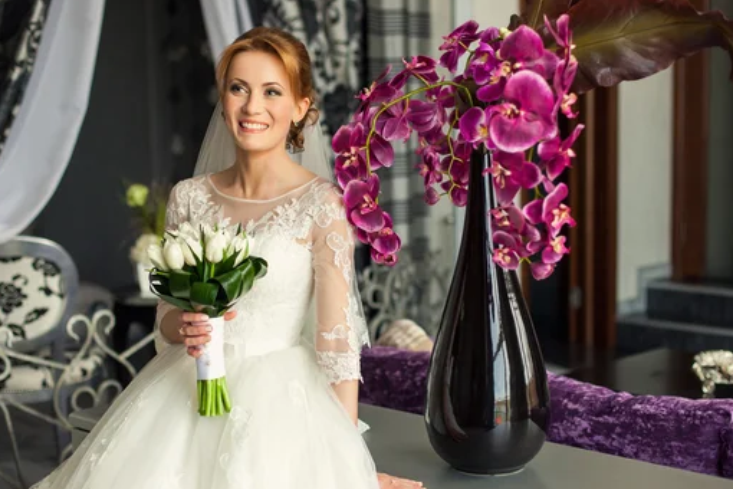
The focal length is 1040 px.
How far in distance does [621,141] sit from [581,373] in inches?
115

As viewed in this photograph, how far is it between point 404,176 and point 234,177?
3197 mm

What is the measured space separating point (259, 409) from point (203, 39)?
526 cm

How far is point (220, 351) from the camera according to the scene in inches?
69.8

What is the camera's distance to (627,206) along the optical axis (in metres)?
7.05

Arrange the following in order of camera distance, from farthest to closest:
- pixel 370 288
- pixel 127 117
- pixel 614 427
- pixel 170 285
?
pixel 127 117 → pixel 370 288 → pixel 614 427 → pixel 170 285

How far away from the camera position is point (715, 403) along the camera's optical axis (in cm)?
210

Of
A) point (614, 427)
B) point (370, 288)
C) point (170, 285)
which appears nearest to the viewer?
point (170, 285)

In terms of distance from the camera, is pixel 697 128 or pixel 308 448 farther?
pixel 697 128

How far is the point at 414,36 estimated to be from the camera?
524 cm

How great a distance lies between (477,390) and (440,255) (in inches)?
150

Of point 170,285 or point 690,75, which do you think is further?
point 690,75

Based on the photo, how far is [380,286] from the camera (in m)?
5.10

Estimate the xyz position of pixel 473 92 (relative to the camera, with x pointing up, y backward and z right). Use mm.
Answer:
(248, -1702, 175)

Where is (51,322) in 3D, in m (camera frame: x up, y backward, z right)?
(-0.32, -4.22, -1.29)

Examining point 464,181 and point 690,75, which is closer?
point 464,181

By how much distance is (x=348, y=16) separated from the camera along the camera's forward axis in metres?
5.00

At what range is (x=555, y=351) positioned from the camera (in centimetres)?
690

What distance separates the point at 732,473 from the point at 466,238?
0.76m

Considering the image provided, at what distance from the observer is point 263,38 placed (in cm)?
189

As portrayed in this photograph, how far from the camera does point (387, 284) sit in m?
5.08

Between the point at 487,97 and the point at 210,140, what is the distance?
2.87 feet

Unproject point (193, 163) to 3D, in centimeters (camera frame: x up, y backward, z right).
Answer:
(53, -679, -114)
